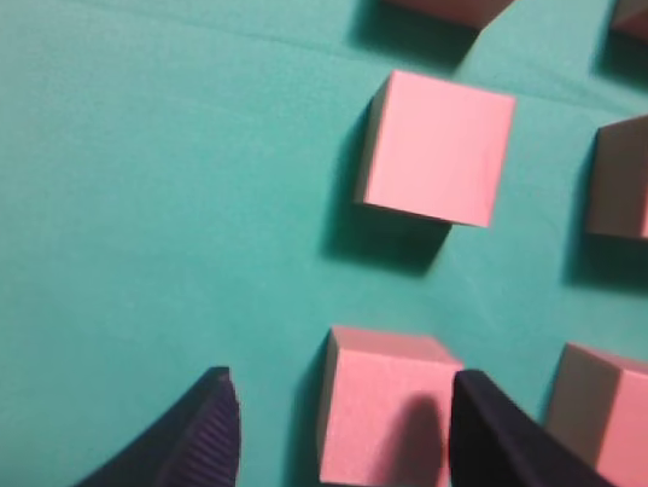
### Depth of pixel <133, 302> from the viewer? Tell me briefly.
That's 162 millimeters.

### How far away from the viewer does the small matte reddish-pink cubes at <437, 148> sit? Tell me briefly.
Roughly 133 millimeters.

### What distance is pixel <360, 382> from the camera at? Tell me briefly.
I'd estimate 137 millimeters.

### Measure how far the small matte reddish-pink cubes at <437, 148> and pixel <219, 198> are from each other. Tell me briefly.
Around 61 millimeters, point to point.

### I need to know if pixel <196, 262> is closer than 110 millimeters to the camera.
Nope

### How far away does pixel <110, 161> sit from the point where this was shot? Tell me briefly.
The camera is 160 millimeters from pixel <110, 161>.

